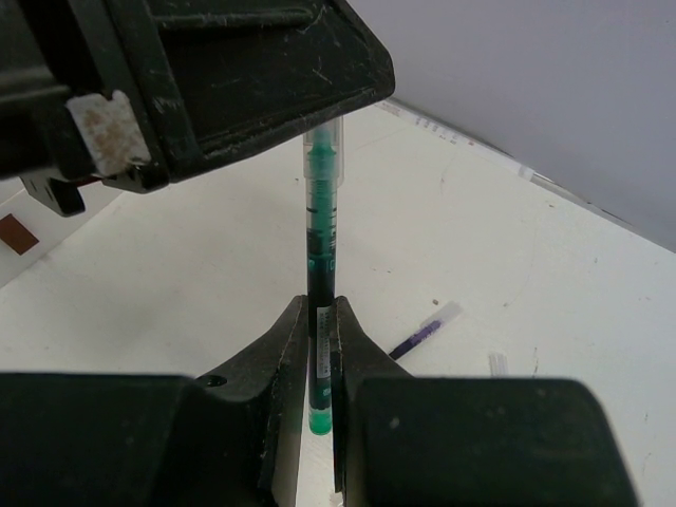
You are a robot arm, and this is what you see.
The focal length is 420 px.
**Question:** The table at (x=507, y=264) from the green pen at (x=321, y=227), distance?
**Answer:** 36.7 centimeters

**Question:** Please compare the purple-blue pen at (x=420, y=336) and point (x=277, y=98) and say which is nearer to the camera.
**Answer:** point (x=277, y=98)

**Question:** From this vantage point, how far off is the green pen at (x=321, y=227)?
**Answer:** 13.1 centimeters

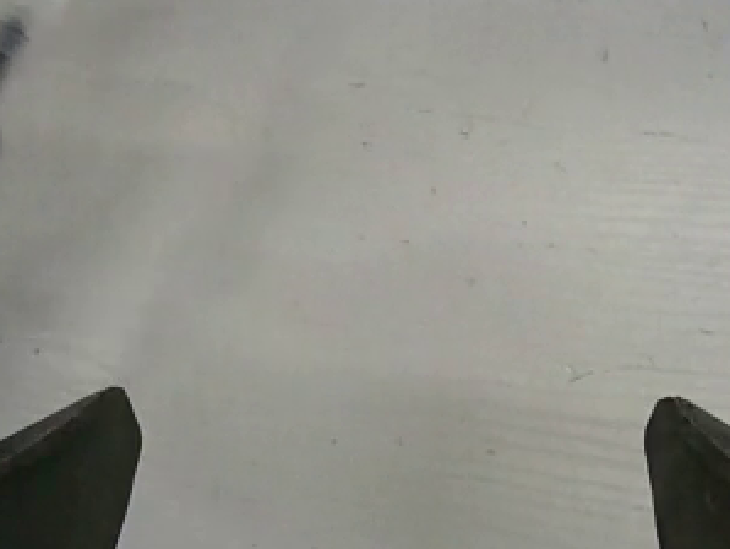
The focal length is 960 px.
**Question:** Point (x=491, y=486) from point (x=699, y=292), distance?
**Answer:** 7.7 centimeters

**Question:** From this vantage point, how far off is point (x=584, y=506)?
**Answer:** 24.5 centimeters

